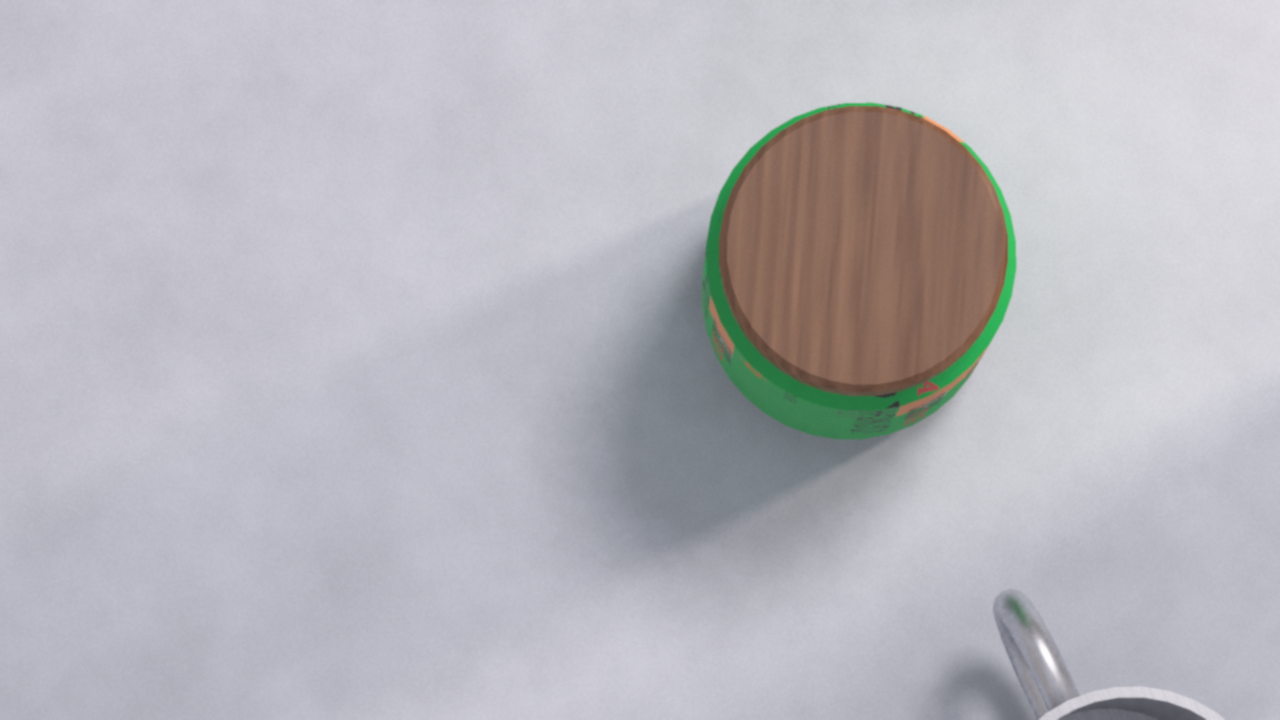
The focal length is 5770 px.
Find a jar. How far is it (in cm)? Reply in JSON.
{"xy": [856, 270], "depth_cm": 160.0}
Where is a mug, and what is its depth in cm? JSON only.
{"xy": [1057, 681], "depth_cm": 163.1}
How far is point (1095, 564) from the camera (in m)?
1.711
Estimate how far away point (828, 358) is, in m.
1.597
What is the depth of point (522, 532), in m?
1.712
